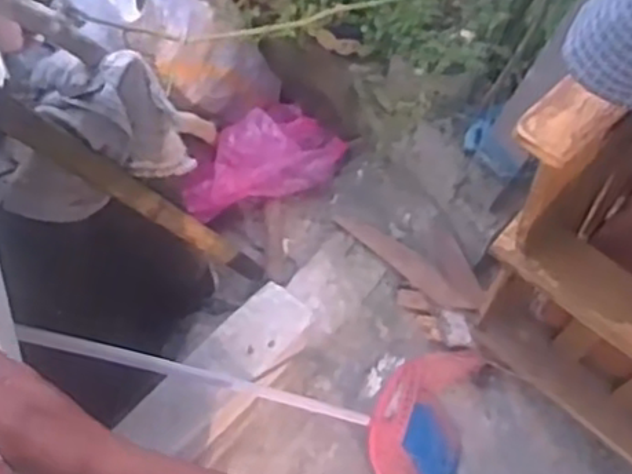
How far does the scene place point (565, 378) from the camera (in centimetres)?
133.9

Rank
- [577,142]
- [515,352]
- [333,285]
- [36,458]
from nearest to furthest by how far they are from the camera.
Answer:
[36,458] → [577,142] → [515,352] → [333,285]

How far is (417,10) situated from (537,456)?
2.655 feet

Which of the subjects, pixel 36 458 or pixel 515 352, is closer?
pixel 36 458

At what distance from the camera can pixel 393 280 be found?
1.525 m

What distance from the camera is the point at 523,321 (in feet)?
4.435

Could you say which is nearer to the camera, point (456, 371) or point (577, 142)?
point (577, 142)

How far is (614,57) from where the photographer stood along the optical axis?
0.702 meters

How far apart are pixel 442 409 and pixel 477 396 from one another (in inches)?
3.05

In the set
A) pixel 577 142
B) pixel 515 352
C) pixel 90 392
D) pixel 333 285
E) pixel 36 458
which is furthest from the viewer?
pixel 333 285

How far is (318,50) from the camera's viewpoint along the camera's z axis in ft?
4.863

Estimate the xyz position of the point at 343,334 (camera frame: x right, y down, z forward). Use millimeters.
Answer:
(48, 182, 1515)

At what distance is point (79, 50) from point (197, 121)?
1.994 feet

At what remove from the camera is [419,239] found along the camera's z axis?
1.523 metres

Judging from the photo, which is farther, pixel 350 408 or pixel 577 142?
pixel 350 408

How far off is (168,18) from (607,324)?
79.8 cm

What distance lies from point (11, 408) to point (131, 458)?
0.232ft

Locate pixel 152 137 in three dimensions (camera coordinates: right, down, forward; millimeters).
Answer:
(-190, -114, 937)

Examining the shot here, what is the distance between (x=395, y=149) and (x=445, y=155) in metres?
0.132

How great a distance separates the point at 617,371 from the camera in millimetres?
1213

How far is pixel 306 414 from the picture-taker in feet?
4.772

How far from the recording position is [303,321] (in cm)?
129.3

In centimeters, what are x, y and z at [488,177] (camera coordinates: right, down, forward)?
(27.6, -9.4, 139.3)
